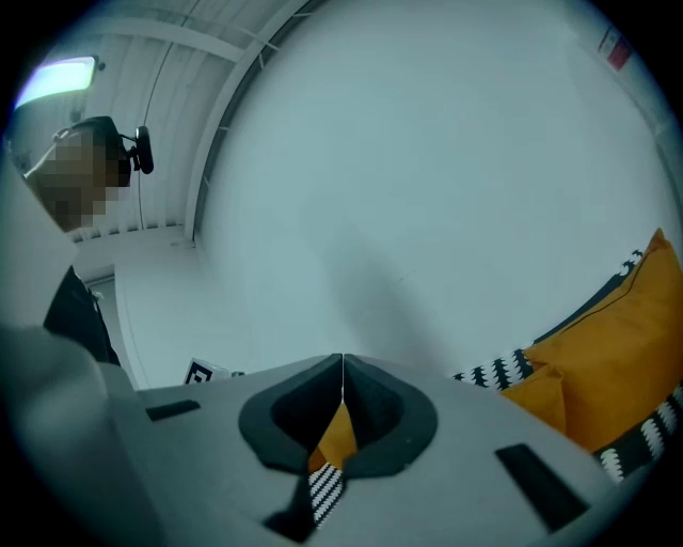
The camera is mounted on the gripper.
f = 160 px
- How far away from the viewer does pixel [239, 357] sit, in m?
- Approximately 1.274m.
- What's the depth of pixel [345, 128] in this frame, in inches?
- Pixel [345, 128] sits about 17.6in away.
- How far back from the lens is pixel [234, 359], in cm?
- Close to 123.0cm.
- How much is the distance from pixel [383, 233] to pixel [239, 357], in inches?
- That's roughly 64.6in.
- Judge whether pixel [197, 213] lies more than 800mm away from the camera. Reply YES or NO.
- YES.
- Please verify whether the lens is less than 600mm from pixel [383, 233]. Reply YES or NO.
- YES.
